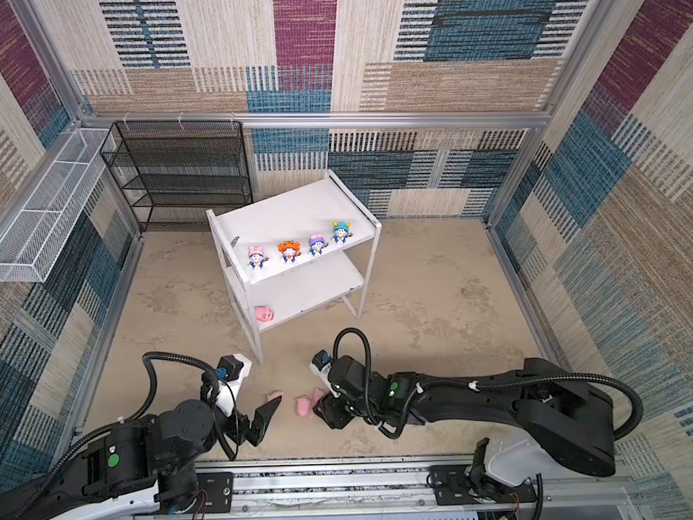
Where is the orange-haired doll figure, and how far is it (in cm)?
(289, 249), 67.1 cm
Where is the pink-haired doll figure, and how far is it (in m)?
(256, 257), 0.666 m
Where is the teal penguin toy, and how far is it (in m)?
(341, 230), 0.701 m
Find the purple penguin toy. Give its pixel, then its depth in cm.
(316, 242), 68.3 cm
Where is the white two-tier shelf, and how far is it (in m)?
(291, 250), 0.672 m
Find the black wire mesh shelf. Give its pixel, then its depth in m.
(170, 174), 1.119 m
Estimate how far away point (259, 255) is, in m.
0.664
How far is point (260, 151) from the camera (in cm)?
106.6
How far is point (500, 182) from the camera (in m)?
1.164
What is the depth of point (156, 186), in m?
1.155
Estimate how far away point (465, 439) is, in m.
0.817
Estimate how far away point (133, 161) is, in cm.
103.2
